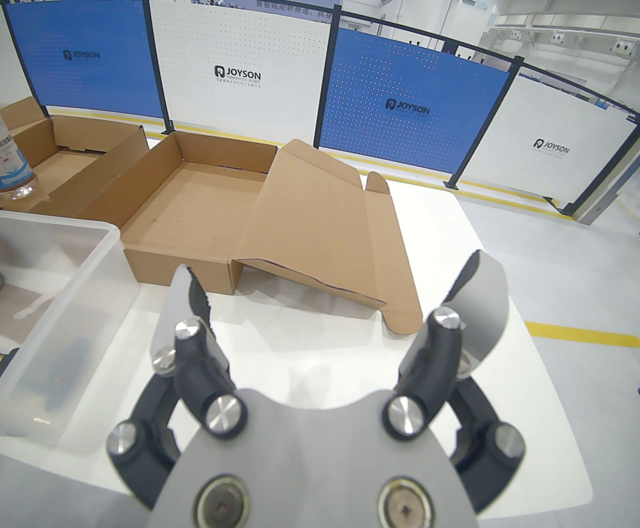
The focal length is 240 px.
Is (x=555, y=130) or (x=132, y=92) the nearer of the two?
(x=555, y=130)

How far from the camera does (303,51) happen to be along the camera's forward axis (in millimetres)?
1846

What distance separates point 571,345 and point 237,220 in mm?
1923

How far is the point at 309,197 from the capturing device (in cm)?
41.6

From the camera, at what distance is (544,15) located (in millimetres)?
2099

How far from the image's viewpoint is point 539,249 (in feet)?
6.250

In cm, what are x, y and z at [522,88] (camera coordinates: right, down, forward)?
(165.5, -135.3, 180.2)

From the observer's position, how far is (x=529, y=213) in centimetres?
230.1

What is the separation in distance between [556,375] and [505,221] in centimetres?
141.3

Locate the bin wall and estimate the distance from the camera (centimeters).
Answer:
(65, 300), 18.2 centimeters

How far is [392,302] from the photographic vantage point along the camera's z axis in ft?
1.124

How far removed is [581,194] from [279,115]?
126.37 inches

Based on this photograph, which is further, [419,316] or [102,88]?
[102,88]

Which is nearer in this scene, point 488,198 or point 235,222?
point 235,222

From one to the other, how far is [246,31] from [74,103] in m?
2.047

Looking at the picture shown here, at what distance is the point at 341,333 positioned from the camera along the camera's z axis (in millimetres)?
304

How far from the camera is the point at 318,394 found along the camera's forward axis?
9.94 inches

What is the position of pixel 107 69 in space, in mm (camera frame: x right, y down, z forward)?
(-1956, -1723, 2006)
